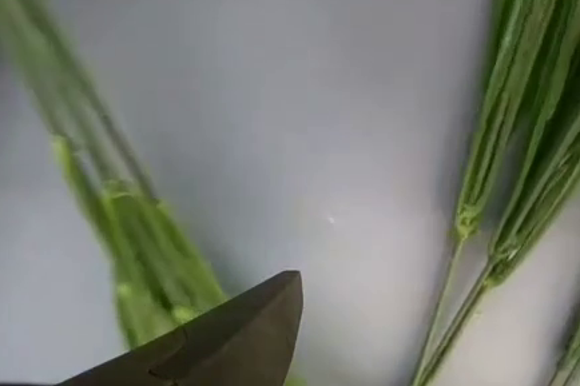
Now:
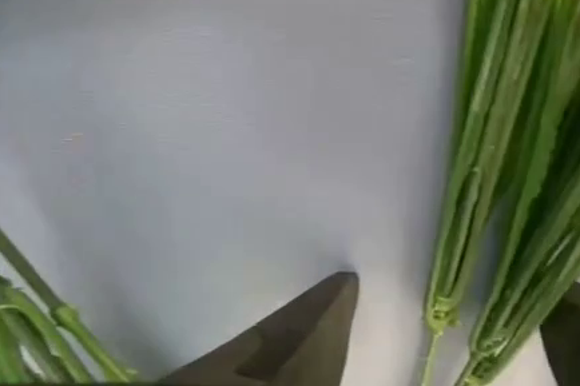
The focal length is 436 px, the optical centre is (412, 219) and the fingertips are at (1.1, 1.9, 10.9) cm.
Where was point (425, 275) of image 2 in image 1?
[455, 188]
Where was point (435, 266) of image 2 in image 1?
[465, 178]
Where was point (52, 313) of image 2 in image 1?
[154, 207]
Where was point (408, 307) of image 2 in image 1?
[438, 218]
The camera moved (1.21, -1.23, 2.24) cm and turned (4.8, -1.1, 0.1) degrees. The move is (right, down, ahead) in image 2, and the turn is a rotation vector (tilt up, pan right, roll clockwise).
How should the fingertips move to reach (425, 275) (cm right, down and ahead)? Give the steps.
Same point in image 1: (455, 188)
Lens distortion: small
Without the rotation = (455, 188) rotated by (-4.8, 1.1, -0.1) degrees = (463, 224)
Parallax in y = 224 − 275 = -51 px
Pixels from centre = 224 − 219 = 5 px
Depth = (focal length × move down − pixels from centre × move ahead) ÷ parallax = (436 × (-1.23) − 5 × 2.24) ÷ (-51) = (-536.28 − 11.2) ÷ (-51) = -547.48 ÷ (-51) = 10.7 cm
Right of the camera = (x − centre x) × depth ÷ focal length = (425 − 412) × 10.7 ÷ 436 = 0.3 cm
Down from the camera = (y − centre y) × depth ÷ focal length = (275 − 219) × 10.7 ÷ 436 = 1.4 cm
From the fingertips = (right, down, depth) − fingertips = (0.3, 1.4, 10.7) − (1.1, 1.9, 10.9) = (-0.8, -0.5, -0.2) cm
Would closing now pinch that exact spot? yes
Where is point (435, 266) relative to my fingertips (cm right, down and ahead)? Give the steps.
Same point in image 1: (465, 178)
Lens distortion: small
Without the rotation = (465, 178) rotated by (-4.8, 1.1, -0.1) degrees = (473, 214)
Parallax in y = 214 − 266 = -52 px
Pixels from centre = 214 − 219 = -5 px
Depth = (focal length × move down − pixels from centre × move ahead) ÷ parallax = (436 × (-1.23) − (-5) × 2.24) ÷ (-52) = (-536.28 − (-11.2)) ÷ (-52) = -525.08 ÷ (-52) = 10.1 cm
Right of the camera = (x − centre x) × depth ÷ focal length = (435 − 412) × 10.1 ÷ 436 = 0.5 cm
Down from the camera = (y − centre y) × depth ÷ focal length = (266 − 219) × 10.1 ÷ 436 = 1.1 cm
From the fingertips = (right, down, depth) − fingertips = (0.5, 1.1, 10.1) − (1.1, 1.9, 10.9) = (-0.6, -0.8, -0.8) cm
Would closing now pinch that exact spot? maybe
